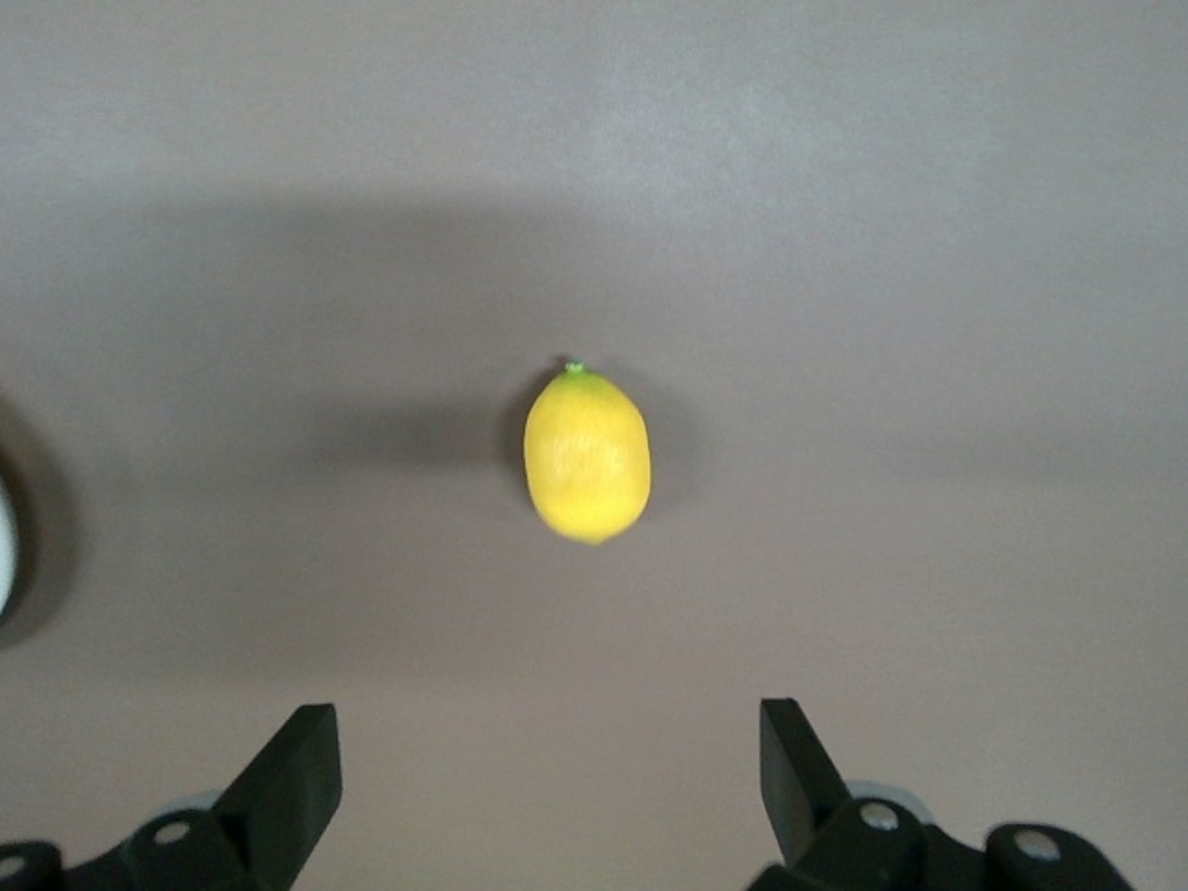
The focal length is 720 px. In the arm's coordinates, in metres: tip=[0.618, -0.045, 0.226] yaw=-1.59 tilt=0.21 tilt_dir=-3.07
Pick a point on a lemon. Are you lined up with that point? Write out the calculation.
Lemon: at (587, 459)
Spot straight below the gripper: (563, 456)
Error right in the image ~ 0.011 m
Error up in the image ~ -0.001 m
Image right, in the arm's axes = (cos(yaw), sin(yaw)) = (cos(-1.59), sin(-1.59)) = (-0.019, -1.000)
Image up, in the arm's axes = (-sin(yaw), cos(yaw)) = (1.000, -0.019)
Move = error right * image right + error up * image up = 0.011 * (-0.019, -1.000) + (-0.001) * (1.000, -0.019) = (-0.001, -0.011) m
Target = tip + move = (0.618, -0.045) + (-0.001, -0.011) = (0.617, -0.056) m
Length of the move = sqrt((-0.001)**2 + (-0.011)**2) = 0.011 m
Lined up (within 0.02 m)? 0.011 < 0.02, so yes
